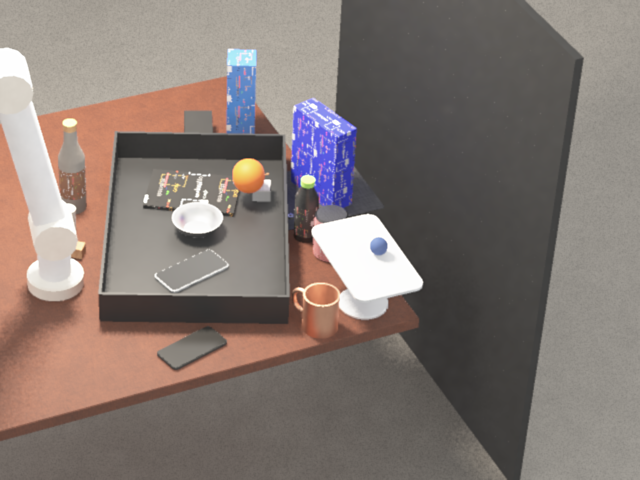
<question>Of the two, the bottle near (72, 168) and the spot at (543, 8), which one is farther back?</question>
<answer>The spot at (543, 8) is deeper.</answer>
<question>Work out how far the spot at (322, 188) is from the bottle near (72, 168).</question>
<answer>My estimate is 0.57 m.</answer>
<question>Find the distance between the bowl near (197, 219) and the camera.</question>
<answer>Depth: 4.25 m.</answer>
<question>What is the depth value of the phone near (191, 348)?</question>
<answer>Roughly 3.90 m.</answer>
